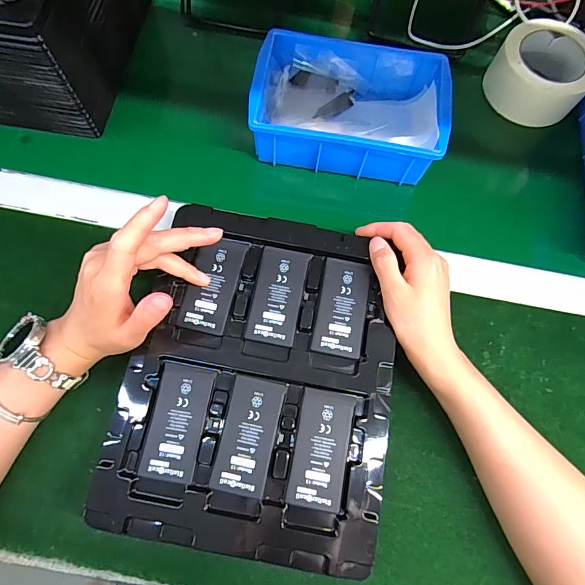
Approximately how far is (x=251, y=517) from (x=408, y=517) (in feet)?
0.452

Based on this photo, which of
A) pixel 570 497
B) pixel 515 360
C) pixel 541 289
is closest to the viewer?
pixel 570 497

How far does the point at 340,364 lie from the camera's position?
1.103 feet

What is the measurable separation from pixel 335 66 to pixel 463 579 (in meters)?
0.516

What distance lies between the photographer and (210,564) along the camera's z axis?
0.317m

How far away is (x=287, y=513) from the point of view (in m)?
0.298

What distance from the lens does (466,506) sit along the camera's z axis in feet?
1.112

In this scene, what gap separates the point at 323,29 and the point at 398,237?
41.0 centimetres

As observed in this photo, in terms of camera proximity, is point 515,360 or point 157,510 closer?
point 157,510

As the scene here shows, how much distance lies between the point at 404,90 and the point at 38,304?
464 millimetres

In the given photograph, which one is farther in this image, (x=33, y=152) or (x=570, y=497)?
(x=33, y=152)

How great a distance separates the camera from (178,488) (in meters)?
0.300

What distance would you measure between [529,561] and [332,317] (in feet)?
0.796

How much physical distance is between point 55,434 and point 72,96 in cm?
32.4

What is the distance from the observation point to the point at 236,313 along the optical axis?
1.134ft

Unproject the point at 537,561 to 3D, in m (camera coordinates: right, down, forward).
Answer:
(0.186, 0.204, 0.298)

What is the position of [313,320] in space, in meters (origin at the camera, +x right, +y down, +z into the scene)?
(0.019, 0.025, 0.346)

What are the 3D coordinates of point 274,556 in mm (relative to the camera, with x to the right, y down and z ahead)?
(-13, 194, 289)

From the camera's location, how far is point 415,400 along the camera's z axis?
0.365 metres

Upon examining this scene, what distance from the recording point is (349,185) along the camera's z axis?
48.8 cm

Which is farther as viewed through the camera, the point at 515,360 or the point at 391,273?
the point at 515,360

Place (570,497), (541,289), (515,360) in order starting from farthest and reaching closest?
(541,289)
(515,360)
(570,497)

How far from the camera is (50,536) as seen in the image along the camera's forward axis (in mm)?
320
